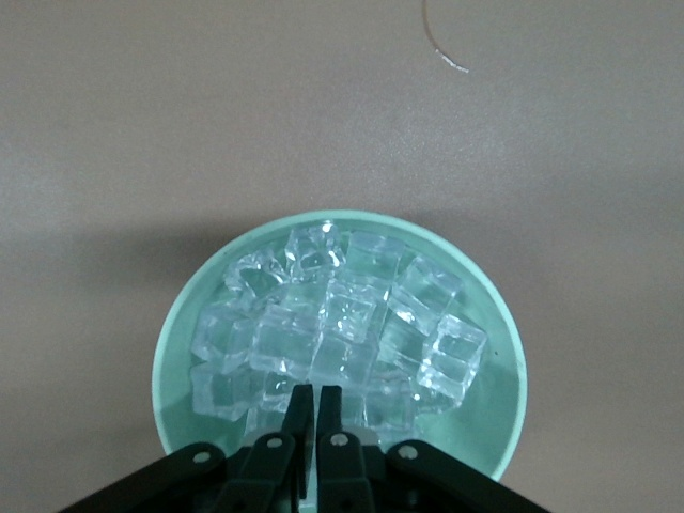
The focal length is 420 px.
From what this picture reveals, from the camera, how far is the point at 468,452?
0.160m

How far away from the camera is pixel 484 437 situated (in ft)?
0.514

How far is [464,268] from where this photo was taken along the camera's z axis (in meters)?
0.142

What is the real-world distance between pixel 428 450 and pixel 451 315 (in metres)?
0.064

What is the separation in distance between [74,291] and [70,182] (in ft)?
0.169

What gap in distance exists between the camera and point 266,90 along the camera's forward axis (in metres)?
0.183

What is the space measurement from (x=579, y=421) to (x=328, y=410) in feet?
0.472

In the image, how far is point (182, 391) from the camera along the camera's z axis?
158 millimetres

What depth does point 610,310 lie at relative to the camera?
0.647 ft

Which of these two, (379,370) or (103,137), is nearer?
(379,370)

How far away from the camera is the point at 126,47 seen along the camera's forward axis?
18.1 centimetres

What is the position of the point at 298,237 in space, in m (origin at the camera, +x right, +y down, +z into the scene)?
(-0.017, -0.008, 0.156)

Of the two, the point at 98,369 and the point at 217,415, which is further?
the point at 98,369

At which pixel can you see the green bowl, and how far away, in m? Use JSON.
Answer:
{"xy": [486, 426], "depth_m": 0.157}

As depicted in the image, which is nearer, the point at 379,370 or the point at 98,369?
the point at 379,370

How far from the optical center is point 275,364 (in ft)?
0.533

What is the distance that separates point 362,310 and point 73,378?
152 mm

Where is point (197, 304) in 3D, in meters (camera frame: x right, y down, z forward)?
(-0.055, 0.017, 0.154)
